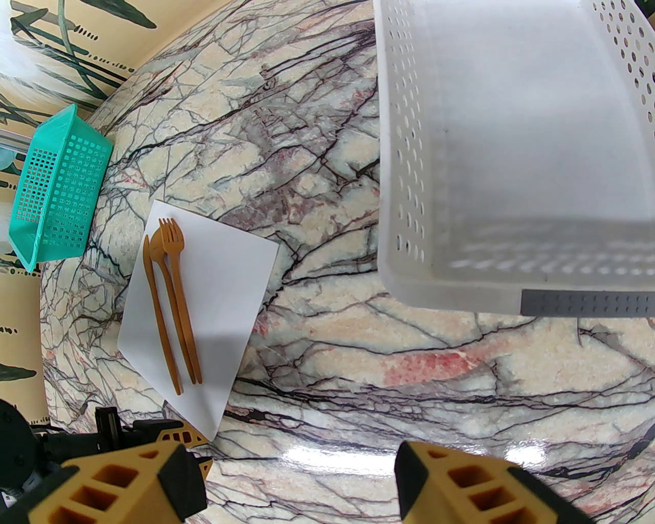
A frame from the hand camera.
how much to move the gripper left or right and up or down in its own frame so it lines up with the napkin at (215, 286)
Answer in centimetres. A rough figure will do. You'd move 8 centimetres left and 8 centimetres down.
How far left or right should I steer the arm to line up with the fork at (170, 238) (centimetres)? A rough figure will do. Just about 13 centimetres left.
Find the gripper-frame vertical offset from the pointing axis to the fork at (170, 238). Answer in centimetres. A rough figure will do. It's 5 centimetres down.
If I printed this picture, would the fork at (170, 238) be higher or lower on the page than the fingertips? In the picture, the fork at (170, 238) appears higher than the fingertips.
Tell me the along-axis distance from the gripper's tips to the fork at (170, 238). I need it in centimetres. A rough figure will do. 25 centimetres in the pointing direction.
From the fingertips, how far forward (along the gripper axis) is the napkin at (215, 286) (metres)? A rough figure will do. Estimated 0.21 metres.
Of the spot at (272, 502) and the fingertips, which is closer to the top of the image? The fingertips are nearer the top of the image than the spot at (272, 502).
